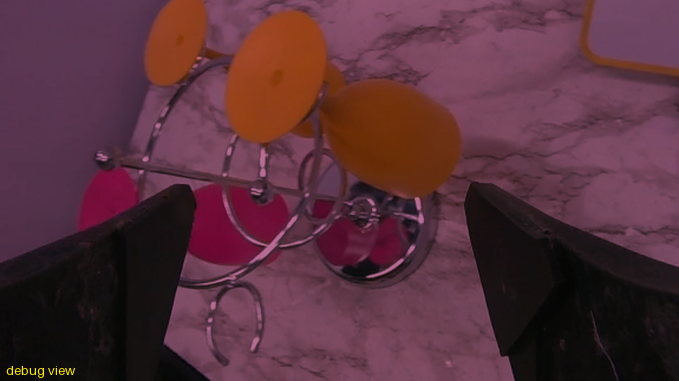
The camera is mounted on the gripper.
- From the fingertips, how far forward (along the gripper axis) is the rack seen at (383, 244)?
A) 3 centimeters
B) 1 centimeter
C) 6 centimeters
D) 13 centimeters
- D) 13 centimeters
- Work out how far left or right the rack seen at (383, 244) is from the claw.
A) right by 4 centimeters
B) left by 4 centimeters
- A) right by 4 centimeters
